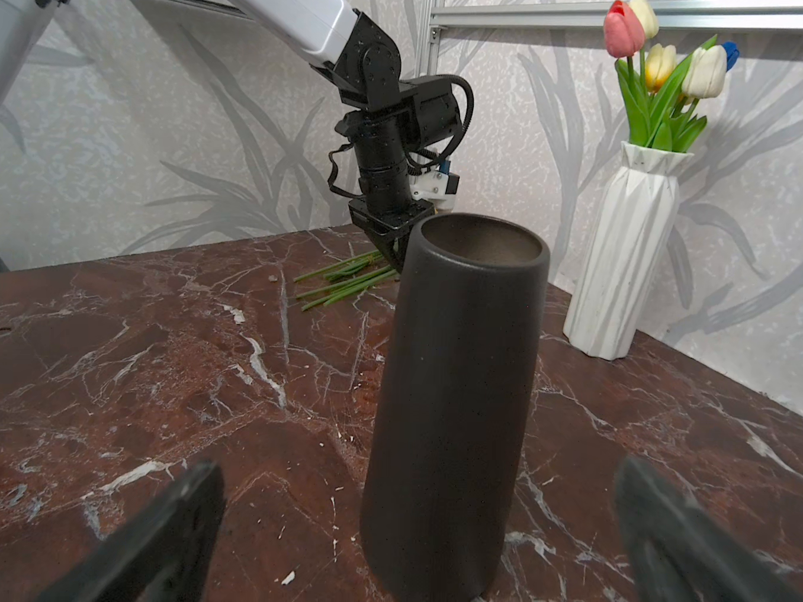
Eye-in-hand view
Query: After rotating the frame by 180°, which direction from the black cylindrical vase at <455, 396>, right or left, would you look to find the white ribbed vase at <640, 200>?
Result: left
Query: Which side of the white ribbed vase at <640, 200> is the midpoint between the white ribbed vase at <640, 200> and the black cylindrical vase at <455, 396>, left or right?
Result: left
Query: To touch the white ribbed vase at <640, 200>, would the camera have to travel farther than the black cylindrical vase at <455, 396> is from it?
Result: yes
